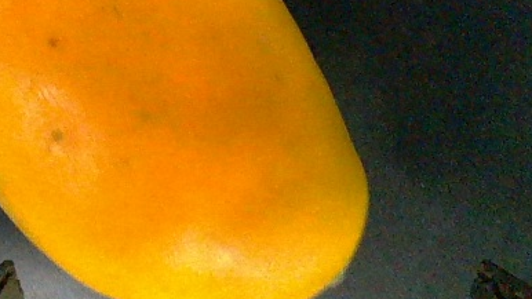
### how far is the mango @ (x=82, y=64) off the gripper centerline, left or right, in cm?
Left 2.4 cm

